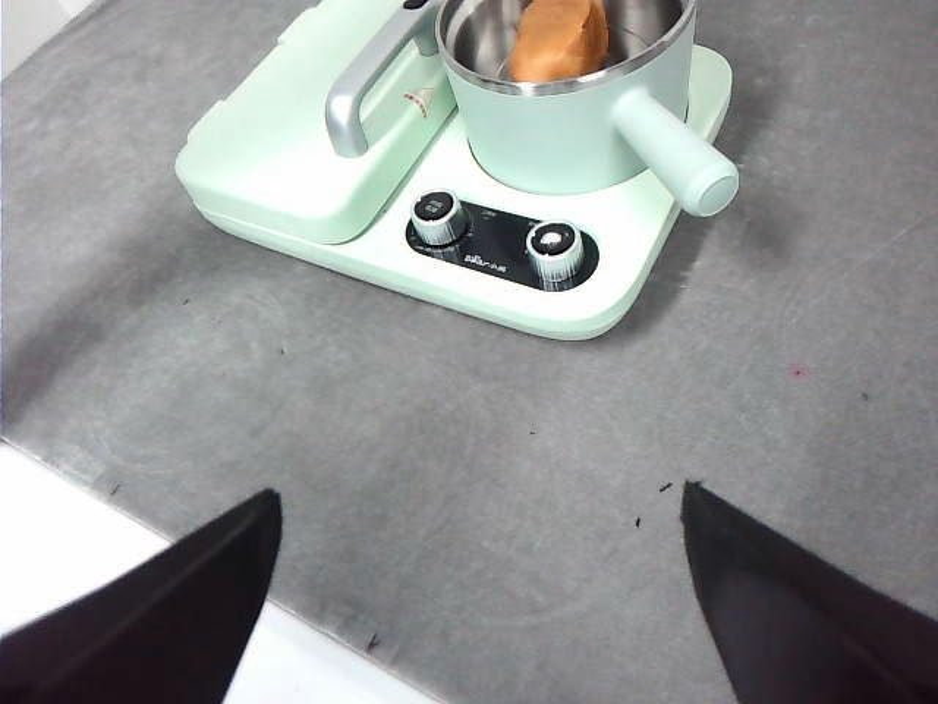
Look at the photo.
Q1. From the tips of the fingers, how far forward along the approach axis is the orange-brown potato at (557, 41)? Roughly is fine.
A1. That'd be 33 cm.

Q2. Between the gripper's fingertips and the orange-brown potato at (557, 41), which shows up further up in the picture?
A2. In the picture, the orange-brown potato at (557, 41) appears further up.

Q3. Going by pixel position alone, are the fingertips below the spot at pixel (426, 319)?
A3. Yes.

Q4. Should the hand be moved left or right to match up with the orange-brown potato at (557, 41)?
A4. Right, judging by the image.

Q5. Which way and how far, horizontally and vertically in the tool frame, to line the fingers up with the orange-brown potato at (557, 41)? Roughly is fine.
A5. It's 5 cm to the right and 10 cm up.

